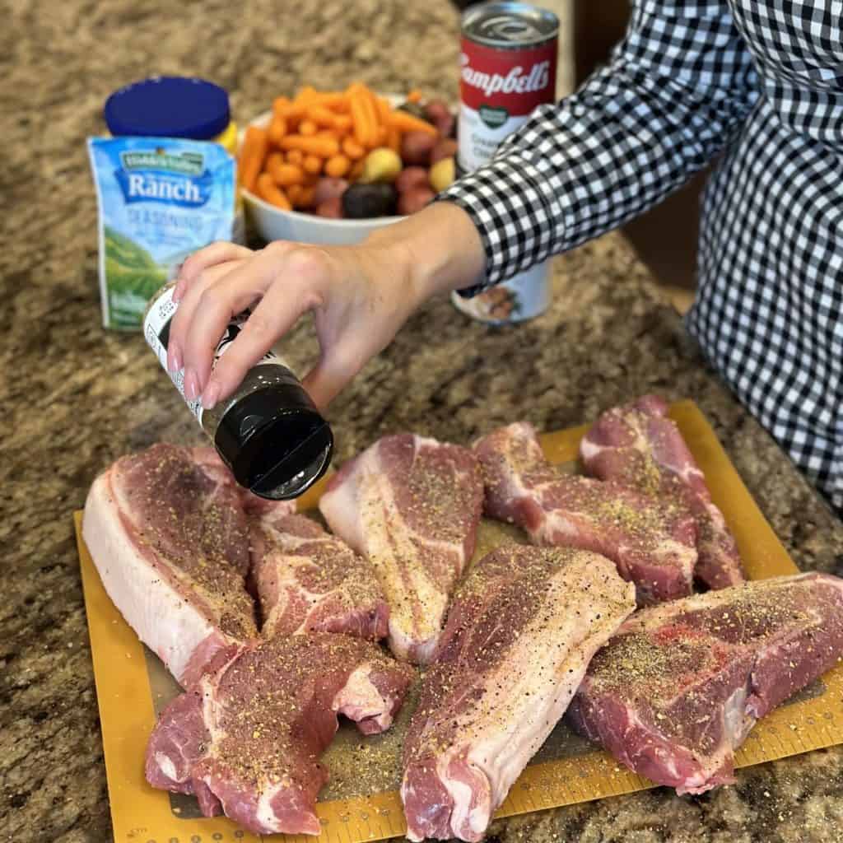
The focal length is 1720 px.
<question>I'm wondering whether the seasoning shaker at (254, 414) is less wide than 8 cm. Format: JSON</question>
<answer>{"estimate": true}</answer>
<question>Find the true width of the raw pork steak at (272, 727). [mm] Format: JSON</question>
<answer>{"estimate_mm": 101}</answer>
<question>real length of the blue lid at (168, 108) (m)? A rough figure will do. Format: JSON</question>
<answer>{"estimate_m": 0.08}</answer>
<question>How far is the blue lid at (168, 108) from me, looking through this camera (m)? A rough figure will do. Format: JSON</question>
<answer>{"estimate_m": 1.07}</answer>
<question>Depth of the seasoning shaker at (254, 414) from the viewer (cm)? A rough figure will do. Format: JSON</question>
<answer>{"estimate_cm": 83}</answer>
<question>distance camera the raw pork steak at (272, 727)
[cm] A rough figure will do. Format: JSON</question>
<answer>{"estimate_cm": 85}</answer>
